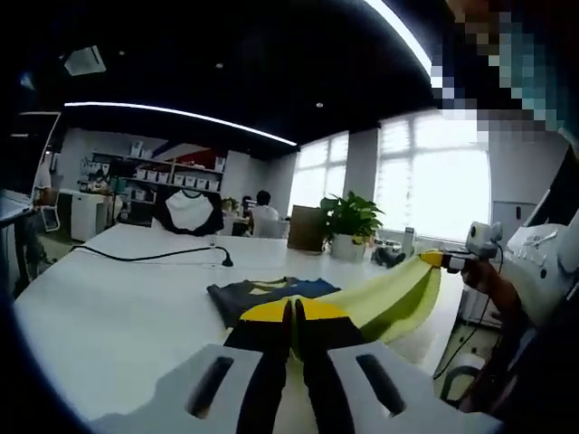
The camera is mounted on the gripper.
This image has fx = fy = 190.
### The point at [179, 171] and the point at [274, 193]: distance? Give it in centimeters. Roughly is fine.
The distance is about 273 centimeters.

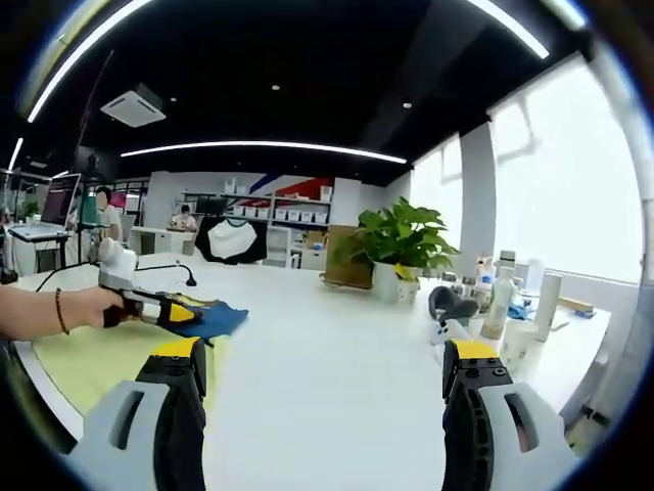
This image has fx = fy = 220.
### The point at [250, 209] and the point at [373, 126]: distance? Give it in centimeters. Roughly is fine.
The distance is about 364 centimeters.

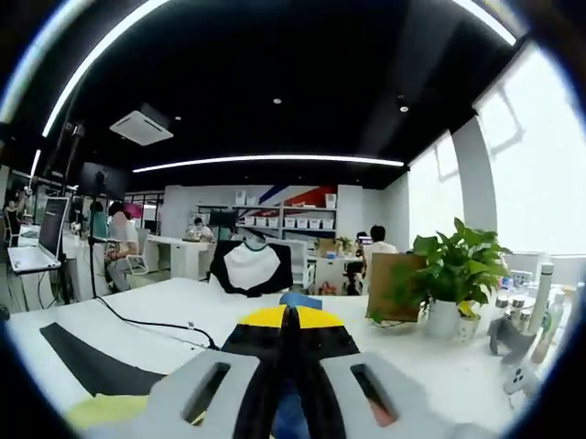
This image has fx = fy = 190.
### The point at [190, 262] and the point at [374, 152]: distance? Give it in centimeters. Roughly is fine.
The distance is about 410 centimeters.

